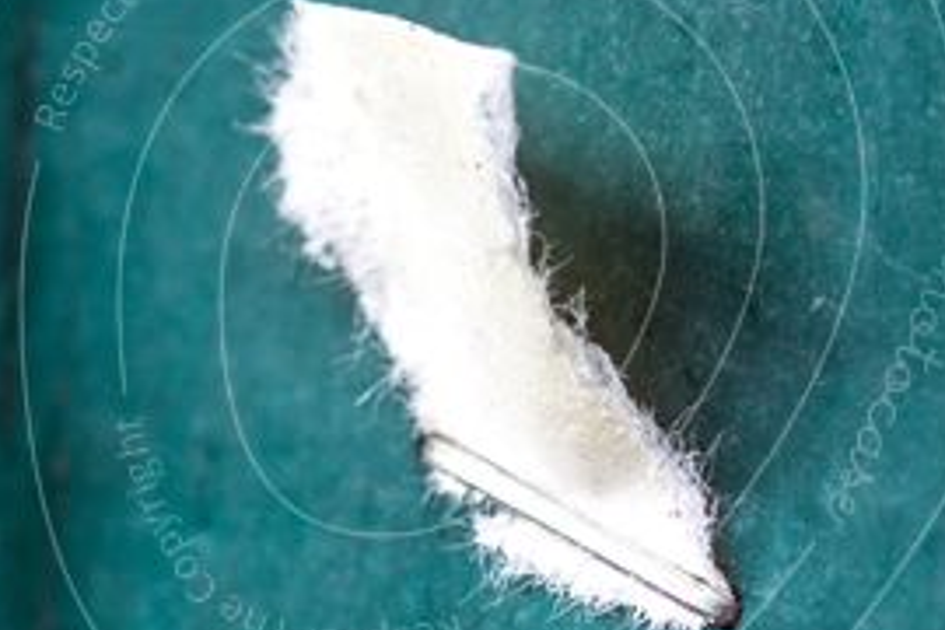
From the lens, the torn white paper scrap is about 3.5in away.
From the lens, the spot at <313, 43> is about 3.5in away.
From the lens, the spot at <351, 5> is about 3.5in away.
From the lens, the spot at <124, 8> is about 3.5in away.
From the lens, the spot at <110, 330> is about 3.6in away.
